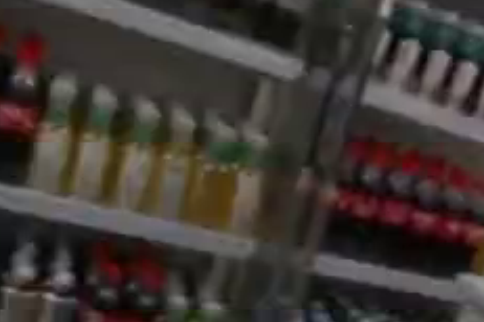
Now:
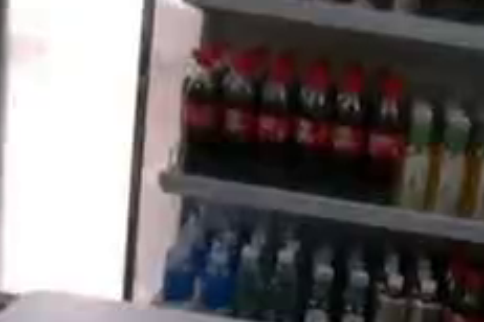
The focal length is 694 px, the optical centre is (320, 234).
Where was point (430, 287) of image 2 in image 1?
[66, 279]
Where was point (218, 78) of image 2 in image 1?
out of view
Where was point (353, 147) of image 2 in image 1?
out of view
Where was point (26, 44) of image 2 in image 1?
out of view
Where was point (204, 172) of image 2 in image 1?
out of view
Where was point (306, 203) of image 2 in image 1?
out of view
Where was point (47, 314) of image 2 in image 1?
out of view
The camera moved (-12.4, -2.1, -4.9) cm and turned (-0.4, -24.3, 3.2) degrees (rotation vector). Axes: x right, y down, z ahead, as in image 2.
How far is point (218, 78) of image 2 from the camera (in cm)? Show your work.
Match in image 1: out of view, so can't triangulate
Depth by eye ≈ 133.0 cm
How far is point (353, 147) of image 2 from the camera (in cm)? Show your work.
Match in image 1: out of view, so can't triangulate
Depth by eye ≈ 131.8 cm
